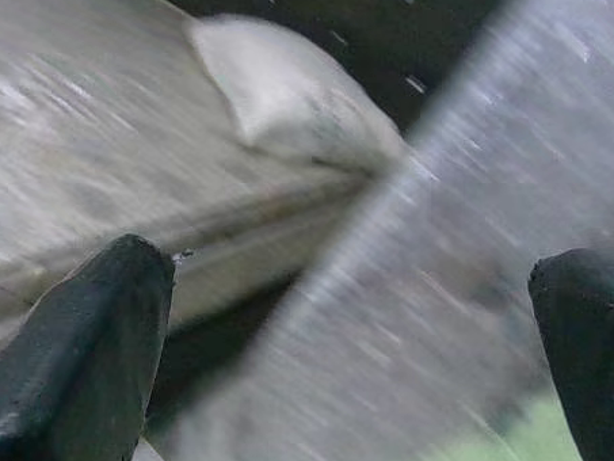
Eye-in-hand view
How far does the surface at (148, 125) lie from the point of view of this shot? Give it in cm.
93.2
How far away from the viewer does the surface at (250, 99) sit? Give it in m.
1.035
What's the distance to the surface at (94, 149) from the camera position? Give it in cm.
81.6
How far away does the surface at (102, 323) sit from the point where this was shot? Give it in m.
0.069
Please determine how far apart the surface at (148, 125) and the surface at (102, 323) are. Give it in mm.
915
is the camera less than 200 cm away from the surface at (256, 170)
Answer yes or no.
yes
